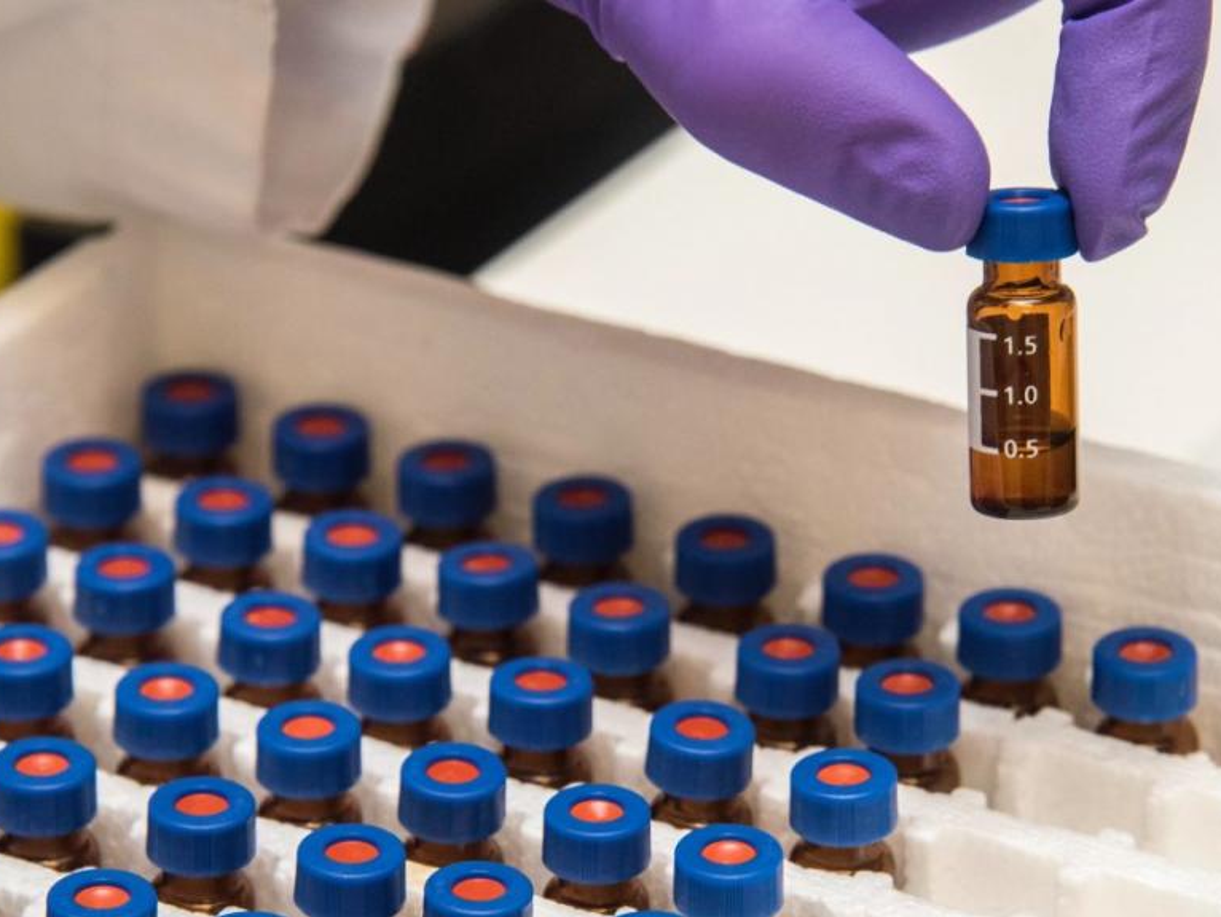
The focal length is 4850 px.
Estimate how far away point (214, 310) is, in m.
0.598
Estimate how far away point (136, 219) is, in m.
0.597
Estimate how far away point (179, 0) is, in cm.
56.4
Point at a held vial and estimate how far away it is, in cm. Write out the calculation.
Position in the image: (1022, 358)
Endpoints: (1022, 188), (1022, 519)
Size in pixels = 519 - 188 = 331 px
Real size ~ 3.4 cm
Depth = focal length * real size / size in pixels = 4850 * 3.4 / 331 = 49.8 cm
